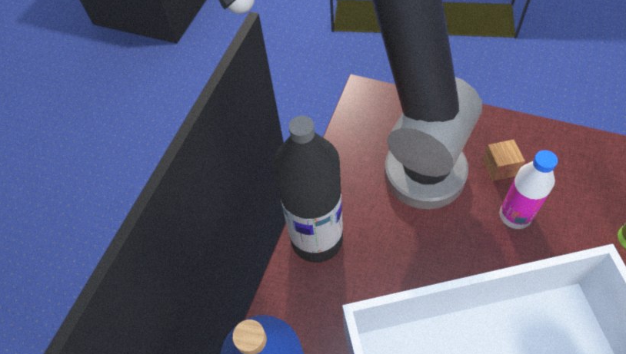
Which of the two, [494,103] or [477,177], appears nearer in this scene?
[477,177]

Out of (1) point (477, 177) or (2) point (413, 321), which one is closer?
(2) point (413, 321)

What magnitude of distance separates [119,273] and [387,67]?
5.436 ft

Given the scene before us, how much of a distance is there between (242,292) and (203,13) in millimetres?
1546

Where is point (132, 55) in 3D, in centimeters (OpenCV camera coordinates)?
(-80.0, -53.9, 237.0)

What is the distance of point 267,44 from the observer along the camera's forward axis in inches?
92.52

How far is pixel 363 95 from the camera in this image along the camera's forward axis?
1054 millimetres

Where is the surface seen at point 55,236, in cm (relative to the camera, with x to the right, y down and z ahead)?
(-92.1, 21.5, 190.9)

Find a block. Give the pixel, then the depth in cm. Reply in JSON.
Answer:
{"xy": [503, 160], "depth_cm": 89.9}

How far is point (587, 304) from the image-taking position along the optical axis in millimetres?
805

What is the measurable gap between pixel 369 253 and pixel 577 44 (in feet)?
5.983

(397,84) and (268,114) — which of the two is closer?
(397,84)

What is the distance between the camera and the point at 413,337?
2.613 ft

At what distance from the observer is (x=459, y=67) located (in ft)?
7.235

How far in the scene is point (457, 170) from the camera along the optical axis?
35.77 inches

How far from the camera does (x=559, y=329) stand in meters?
0.789

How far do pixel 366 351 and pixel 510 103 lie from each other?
1.572 meters

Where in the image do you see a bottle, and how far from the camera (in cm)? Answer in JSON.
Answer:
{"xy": [529, 190], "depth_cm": 78.5}

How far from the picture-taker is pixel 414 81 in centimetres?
71.1
